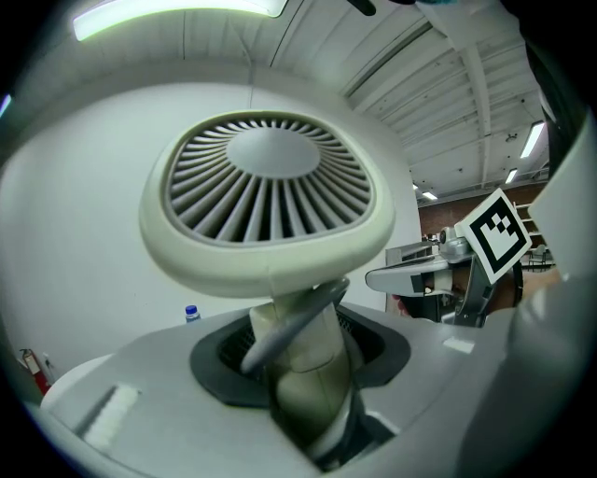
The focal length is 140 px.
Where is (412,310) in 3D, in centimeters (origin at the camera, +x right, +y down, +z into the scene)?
(15.0, 9.6, 14.4)

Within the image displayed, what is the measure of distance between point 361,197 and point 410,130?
110.56 inches

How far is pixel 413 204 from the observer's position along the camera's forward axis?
1536mm

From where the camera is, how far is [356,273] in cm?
88.7

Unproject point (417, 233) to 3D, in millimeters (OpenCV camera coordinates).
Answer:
(1495, -48, 1474)

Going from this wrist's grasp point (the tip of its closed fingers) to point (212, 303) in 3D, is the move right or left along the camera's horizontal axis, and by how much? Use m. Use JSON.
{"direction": "left", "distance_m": 0.378}

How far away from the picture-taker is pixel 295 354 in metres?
0.064

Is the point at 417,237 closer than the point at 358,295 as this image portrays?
No

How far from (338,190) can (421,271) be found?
4.92 inches

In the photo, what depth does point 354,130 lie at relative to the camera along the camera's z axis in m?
1.139

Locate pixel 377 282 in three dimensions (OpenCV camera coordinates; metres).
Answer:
(0.098, 0.056, 0.159)

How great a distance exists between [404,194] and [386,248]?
87.3 centimetres

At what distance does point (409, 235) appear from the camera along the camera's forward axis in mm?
1335

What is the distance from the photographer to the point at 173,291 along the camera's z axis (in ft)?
1.466

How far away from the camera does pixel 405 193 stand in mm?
1443

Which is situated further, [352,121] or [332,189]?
[352,121]

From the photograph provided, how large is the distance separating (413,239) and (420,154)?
2.105 meters

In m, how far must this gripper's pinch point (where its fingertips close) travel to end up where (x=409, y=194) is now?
2.074

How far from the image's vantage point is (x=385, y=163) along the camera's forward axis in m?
1.307

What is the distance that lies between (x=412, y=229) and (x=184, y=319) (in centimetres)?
212.3

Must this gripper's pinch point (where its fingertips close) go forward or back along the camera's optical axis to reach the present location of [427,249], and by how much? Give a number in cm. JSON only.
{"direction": "forward", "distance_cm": 113.6}

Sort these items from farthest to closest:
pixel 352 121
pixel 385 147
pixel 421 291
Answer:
1. pixel 385 147
2. pixel 352 121
3. pixel 421 291

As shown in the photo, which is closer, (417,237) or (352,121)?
(352,121)

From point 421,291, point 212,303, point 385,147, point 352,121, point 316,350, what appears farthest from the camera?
point 385,147

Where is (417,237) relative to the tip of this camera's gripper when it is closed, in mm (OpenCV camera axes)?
(1474, -54, 1352)

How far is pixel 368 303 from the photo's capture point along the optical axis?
0.924 m

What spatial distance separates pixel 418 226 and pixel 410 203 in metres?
0.326
